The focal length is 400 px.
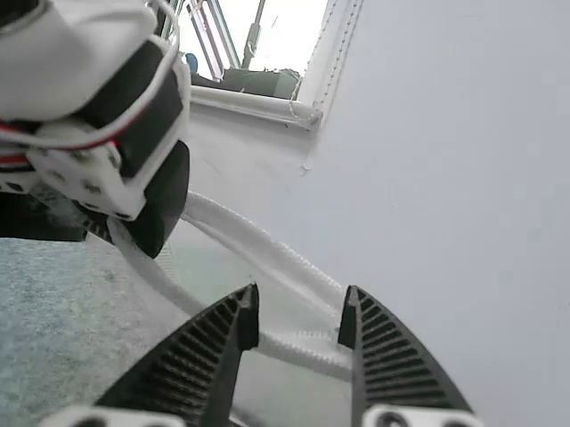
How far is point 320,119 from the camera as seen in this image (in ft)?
1.933

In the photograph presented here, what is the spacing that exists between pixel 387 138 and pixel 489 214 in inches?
6.25

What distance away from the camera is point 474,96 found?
1.459 ft

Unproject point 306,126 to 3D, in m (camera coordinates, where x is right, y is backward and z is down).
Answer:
(0.020, -0.595, -0.129)

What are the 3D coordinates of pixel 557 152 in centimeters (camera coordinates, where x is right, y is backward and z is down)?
(25.1, -38.3, -5.8)

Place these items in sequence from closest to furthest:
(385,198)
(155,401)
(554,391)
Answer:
(155,401)
(554,391)
(385,198)

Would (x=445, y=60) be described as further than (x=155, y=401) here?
Yes

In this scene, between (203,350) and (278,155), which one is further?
(278,155)

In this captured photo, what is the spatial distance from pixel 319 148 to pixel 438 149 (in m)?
0.178

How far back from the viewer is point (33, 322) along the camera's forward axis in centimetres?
33.1

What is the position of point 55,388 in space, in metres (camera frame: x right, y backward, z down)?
(-0.160, -0.270, 0.117)

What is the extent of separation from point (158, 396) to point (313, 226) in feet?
1.654

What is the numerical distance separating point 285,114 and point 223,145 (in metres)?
0.178

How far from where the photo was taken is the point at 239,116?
2.353 ft

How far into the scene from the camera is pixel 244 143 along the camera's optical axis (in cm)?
70.0

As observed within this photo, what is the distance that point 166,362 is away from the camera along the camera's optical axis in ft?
0.287

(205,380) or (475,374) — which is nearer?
(205,380)

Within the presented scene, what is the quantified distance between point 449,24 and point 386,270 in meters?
0.302

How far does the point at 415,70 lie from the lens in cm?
49.5

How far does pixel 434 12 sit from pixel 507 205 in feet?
0.836

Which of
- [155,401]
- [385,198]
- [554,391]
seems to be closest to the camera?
[155,401]

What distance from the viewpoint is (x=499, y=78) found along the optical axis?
429 mm

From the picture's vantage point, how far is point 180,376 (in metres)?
0.085
